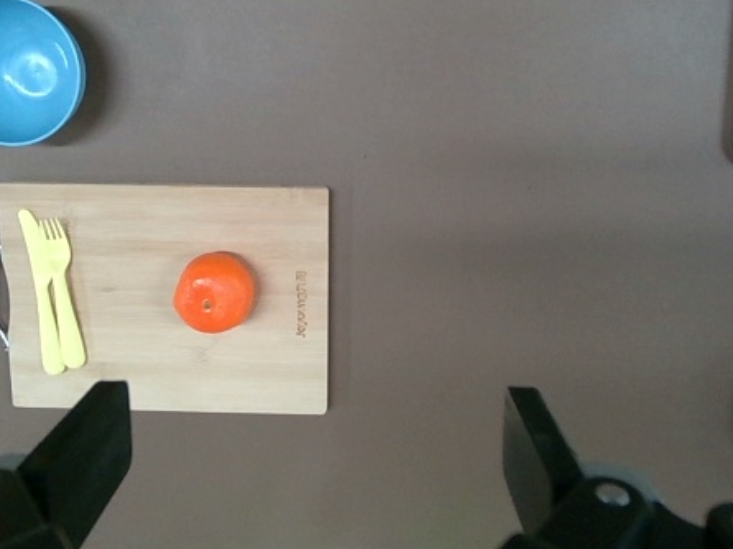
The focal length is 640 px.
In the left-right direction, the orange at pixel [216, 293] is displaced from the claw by 12.1 cm to the left.
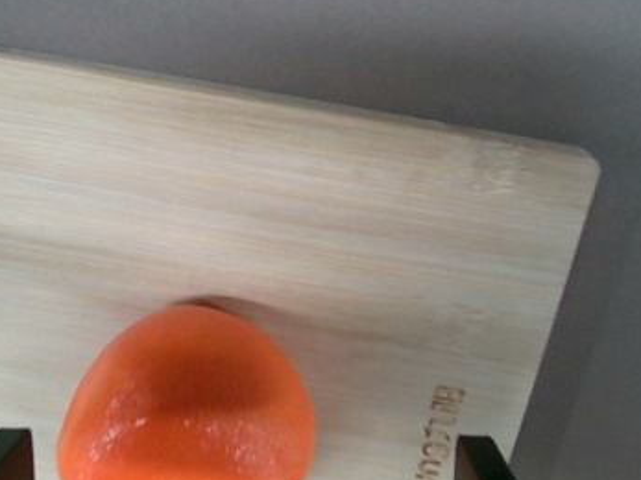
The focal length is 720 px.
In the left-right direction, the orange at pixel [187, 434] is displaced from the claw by 1.7 cm to the left.
